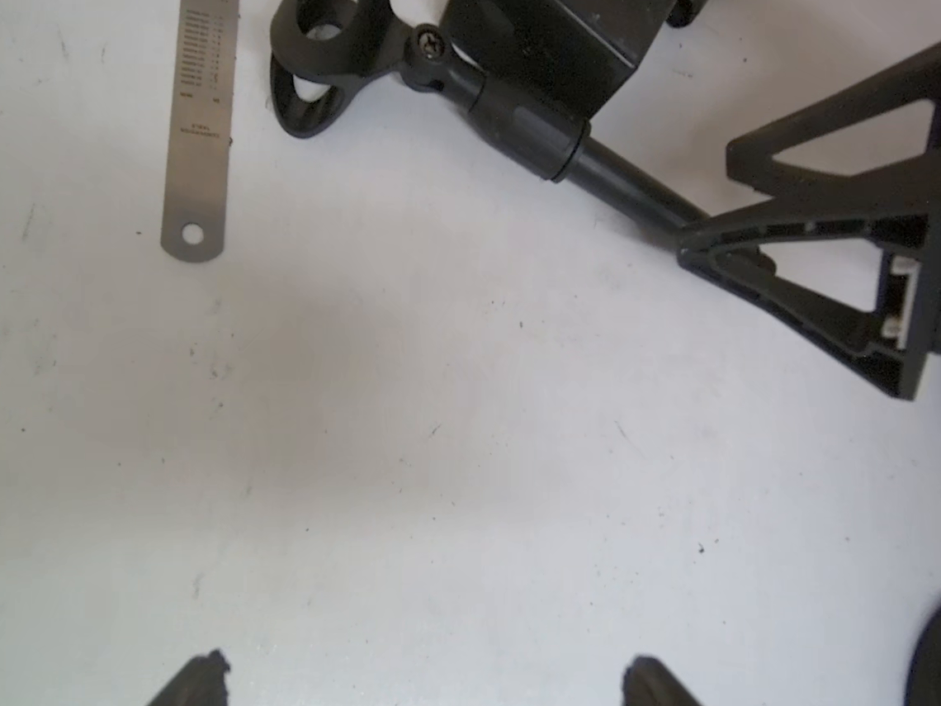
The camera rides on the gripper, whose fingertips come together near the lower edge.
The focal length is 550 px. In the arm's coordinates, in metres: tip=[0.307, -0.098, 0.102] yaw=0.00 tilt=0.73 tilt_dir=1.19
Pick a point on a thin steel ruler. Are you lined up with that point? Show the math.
Thin steel ruler: at (202, 75)
Where the gripper would land if lowered vertically: (340, 595)
Offset right in the image ≈ -0.054 m
Offset up in the image ≈ 0.163 m
Image right, in the arm's axes = (cos(yaw), sin(yaw)) = (cos(0.00), sin(0.00)) = (1.000, 0.000)
Image up, in the arm's axes = (-sin(yaw), cos(yaw)) = (0.000, 1.000)
Move = offset right * image right + offset up * image up = -0.054 * (1.000, 0.000) + 0.163 * (0.000, 1.000) = (-0.054, 0.163) m
New position = tip + move = (0.307, -0.098) + (-0.054, 0.163) = (0.253, 0.065) m
Length of the move = sqrt((-0.054)^2 + 0.163^2) = 0.172 m
Lined up (within 0.02 m)? 0.172 >= 0.02, so no
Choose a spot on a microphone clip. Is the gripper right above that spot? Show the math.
Microphone clip: at (597, 168)
Where the gripper would land if lowered vertically: (340, 595)
Offset right in the image ≈ 0.090 m
Offset up in the image ≈ 0.144 m
Image right, in the arm's axes = (cos(yaw), sin(yaw)) = (cos(0.00), sin(0.00)) = (1.000, 0.000)
Image up, in the arm's axes = (-sin(yaw), cos(yaw)) = (0.000, 1.000)
Move = offset right * image right + offset up * image up = 0.090 * (1.000, 0.000) + 0.144 * (0.000, 1.000) = (0.090, 0.144) m
New position = tip + move = (0.307, -0.098) + (0.090, 0.144) = (0.397, 0.046) m
Length of the move = sqrt(0.090^2 + 0.144^2) = 0.170 m
Lined up (within 0.02 m)? 0.170 >= 0.02, so no
